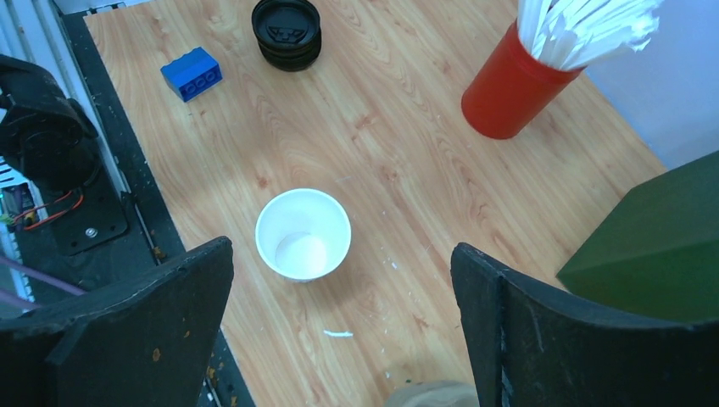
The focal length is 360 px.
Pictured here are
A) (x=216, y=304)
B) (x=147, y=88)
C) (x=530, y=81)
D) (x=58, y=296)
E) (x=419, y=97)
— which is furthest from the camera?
(x=419, y=97)

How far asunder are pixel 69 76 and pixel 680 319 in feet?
2.555

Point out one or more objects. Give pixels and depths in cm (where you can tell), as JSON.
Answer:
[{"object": "cup", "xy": [303, 233], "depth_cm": 44.3}, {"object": "cardboard carrier", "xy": [428, 394]}]

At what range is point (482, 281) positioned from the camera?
10.9 cm

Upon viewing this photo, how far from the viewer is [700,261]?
1.054 ft

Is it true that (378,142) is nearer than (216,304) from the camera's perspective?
No

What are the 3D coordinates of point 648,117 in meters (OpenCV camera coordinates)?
(0.479, -0.138, 0.590)

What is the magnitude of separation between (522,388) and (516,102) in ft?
1.527

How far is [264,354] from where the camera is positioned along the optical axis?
39.8 cm

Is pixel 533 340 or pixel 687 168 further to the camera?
pixel 687 168

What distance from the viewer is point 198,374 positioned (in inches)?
4.60

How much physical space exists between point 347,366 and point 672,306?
347 millimetres

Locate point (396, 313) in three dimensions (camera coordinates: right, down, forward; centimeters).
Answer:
(4.9, 13.5, 43.7)

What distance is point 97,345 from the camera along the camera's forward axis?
72mm

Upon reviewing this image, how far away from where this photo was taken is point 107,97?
0.493 m

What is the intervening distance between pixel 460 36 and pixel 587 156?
0.288 meters

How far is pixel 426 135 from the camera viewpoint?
538 millimetres

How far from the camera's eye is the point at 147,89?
0.491m
